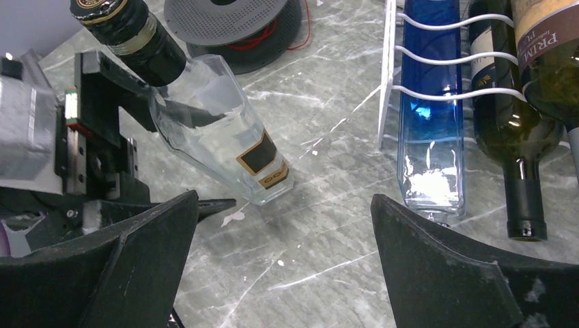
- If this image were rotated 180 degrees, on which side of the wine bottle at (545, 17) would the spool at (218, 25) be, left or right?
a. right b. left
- a
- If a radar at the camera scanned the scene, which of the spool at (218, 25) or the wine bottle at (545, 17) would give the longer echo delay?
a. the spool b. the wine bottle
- a
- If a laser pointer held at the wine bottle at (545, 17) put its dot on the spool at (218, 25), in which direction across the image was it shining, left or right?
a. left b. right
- a
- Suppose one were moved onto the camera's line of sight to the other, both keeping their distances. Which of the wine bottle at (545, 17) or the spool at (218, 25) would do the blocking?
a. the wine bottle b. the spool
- a
